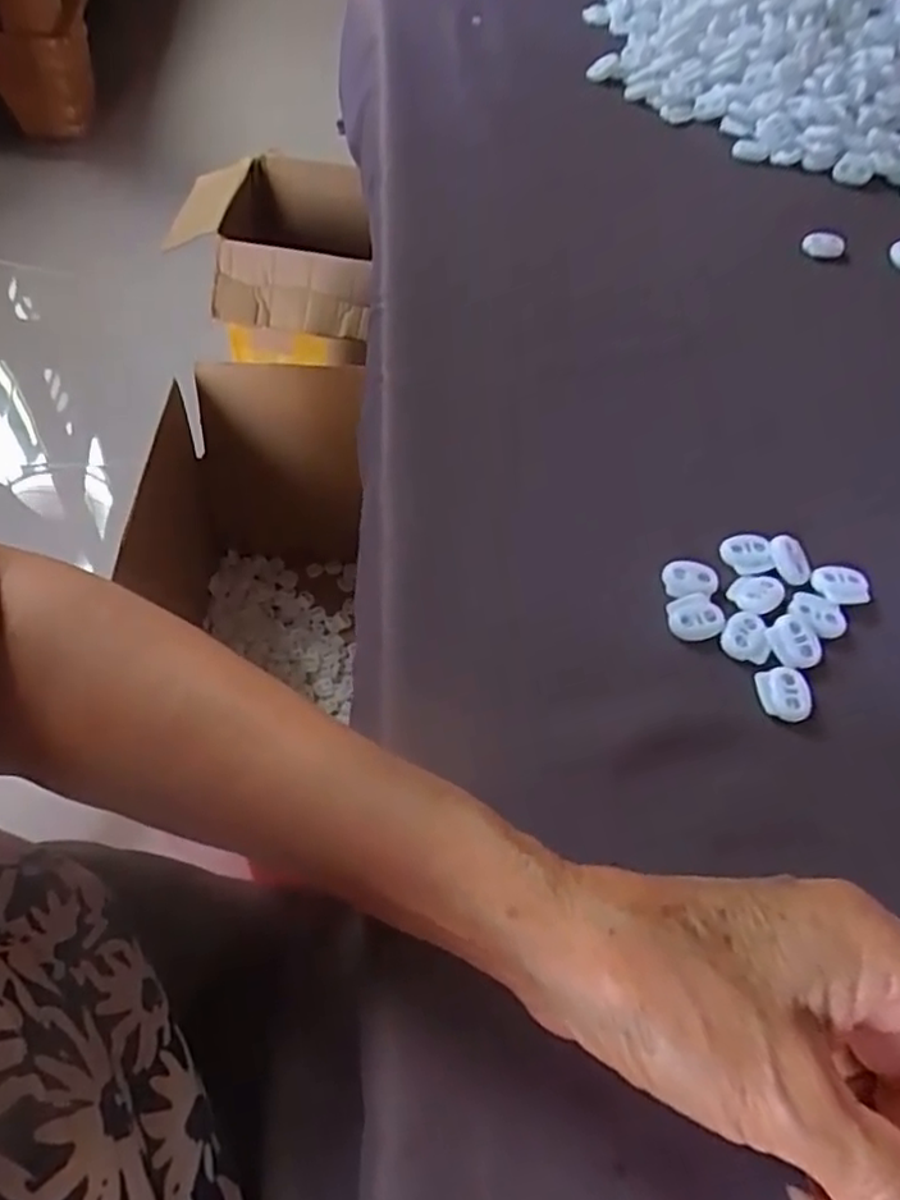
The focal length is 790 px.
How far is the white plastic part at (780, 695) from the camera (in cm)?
31.2
